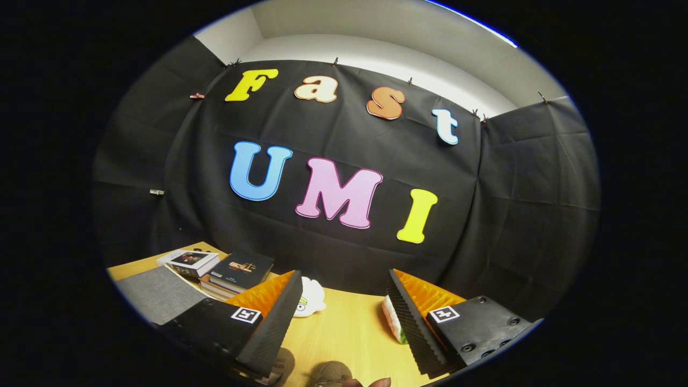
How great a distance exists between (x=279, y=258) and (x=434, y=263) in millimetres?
884

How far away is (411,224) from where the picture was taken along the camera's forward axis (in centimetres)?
89.2

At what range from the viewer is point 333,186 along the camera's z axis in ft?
2.739

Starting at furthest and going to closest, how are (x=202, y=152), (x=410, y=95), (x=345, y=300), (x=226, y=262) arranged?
(x=410, y=95) > (x=202, y=152) > (x=345, y=300) > (x=226, y=262)

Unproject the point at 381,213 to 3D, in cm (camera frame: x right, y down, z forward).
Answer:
(16.4, 7.3, 86.9)

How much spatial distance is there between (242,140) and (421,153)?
0.985 meters

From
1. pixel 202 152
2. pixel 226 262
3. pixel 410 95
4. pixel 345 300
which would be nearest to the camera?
pixel 226 262

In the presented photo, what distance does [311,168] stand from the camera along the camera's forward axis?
0.820 meters

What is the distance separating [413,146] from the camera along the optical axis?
2.928ft

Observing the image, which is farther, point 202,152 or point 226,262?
point 202,152

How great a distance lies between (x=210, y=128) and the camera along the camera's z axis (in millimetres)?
726

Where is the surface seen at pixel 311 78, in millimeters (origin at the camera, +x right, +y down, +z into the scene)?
(-229, -854, 808)

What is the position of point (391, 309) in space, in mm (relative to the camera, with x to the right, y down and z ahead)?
(136, 400, 451)

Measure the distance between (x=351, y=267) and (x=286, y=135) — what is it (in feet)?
2.762

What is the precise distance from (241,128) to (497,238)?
5.272 ft

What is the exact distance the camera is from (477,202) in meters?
0.934

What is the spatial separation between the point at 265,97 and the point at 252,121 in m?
0.197

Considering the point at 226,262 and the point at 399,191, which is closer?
the point at 226,262

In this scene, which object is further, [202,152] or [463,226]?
[463,226]

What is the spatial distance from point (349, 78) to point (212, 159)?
0.979 meters

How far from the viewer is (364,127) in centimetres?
85.1

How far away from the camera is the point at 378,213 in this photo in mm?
866

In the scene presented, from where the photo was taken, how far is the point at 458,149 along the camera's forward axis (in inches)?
36.98
